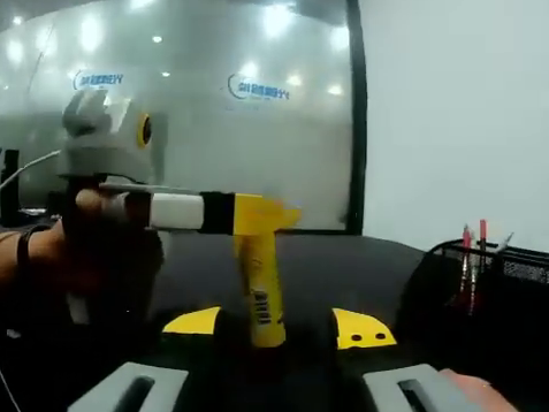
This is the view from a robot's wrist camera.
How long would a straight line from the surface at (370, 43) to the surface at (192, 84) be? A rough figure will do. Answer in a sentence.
The surface at (370, 43) and the surface at (192, 84) are 31 inches apart.

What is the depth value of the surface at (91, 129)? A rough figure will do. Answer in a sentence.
The camera's distance to the surface at (91, 129) comes out to 5 inches.

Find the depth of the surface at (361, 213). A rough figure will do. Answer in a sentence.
From the lens, the surface at (361, 213) is about 38 inches away.

